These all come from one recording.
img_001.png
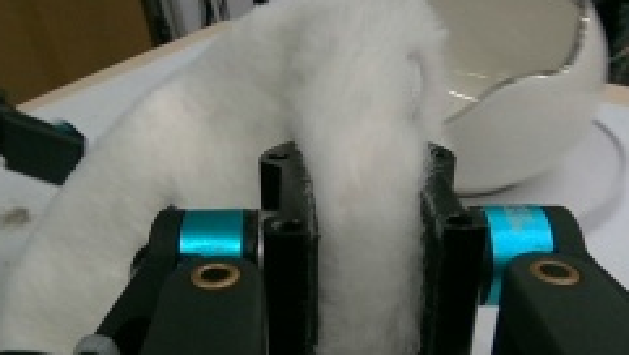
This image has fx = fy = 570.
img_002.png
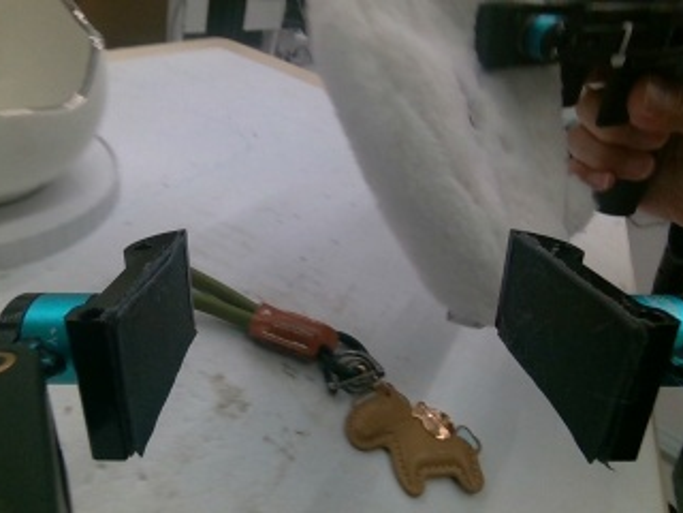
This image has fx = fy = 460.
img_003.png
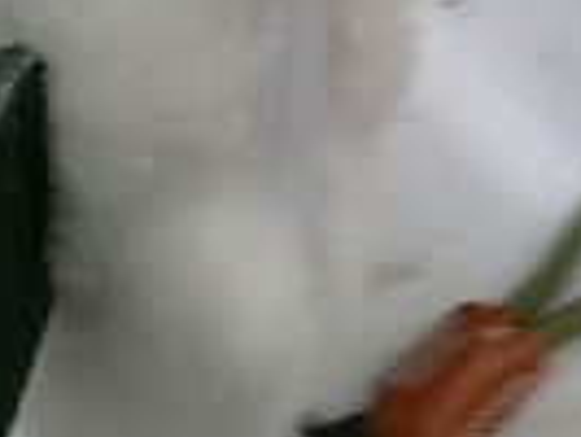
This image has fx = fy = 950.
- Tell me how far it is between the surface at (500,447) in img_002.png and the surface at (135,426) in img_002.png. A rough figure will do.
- 175 mm
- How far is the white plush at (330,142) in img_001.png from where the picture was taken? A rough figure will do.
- 97 mm
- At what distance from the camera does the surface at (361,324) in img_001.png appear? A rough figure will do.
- 94 mm
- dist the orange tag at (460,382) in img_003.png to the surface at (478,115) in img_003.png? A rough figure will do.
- 94 mm
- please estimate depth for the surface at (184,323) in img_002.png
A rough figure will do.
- 100 mm
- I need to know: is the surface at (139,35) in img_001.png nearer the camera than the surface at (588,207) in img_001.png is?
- No
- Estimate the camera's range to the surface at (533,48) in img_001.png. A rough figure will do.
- 325 mm
